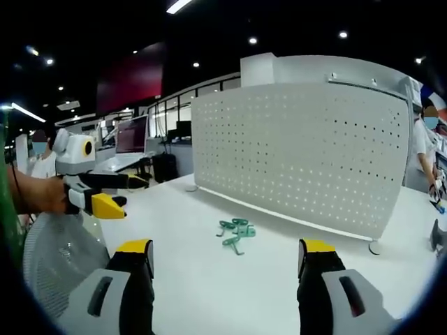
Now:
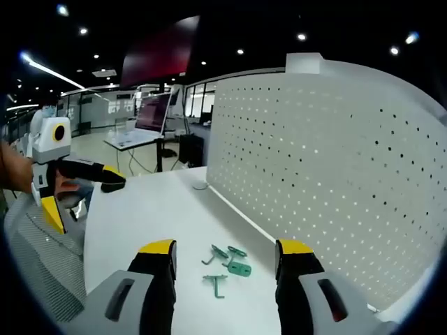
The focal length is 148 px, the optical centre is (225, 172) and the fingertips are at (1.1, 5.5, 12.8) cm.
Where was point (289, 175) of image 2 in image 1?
[264, 163]
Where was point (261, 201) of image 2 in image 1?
[247, 187]
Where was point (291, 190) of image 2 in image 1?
[270, 176]
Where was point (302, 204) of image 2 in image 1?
[281, 184]
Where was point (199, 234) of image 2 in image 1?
[204, 220]
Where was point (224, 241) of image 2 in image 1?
[228, 218]
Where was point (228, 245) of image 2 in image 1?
[233, 218]
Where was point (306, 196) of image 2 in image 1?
[283, 177]
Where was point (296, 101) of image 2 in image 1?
[257, 106]
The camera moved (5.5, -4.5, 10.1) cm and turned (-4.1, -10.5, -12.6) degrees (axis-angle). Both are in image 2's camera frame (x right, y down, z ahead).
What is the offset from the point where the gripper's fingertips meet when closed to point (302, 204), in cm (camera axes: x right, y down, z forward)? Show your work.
Same point in image 1: (281, 184)
Lens distortion: too large to triangulate
Depth ≈ 25.1 cm
Right of the camera ≈ 14.7 cm
Down from the camera ≈ 6.0 cm
From the fingertips = (right, down, depth) - fingertips = (14.7, 6.0, 25.1) - (1.1, 5.5, 12.8) = (13.6, 0.5, 12.3) cm
Between the fingers? no
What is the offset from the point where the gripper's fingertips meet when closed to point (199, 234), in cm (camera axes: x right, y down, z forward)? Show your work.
Same point in image 1: (204, 220)
Lens distortion: too large to triangulate
Depth ≈ 31.7 cm
Right of the camera ≈ -6.1 cm
Down from the camera ≈ 14.2 cm
From the fingertips = (right, down, depth) - fingertips = (-6.1, 14.2, 31.7) - (1.1, 5.5, 12.8) = (-7.2, 8.7, 18.9) cm
Between the fingers? no
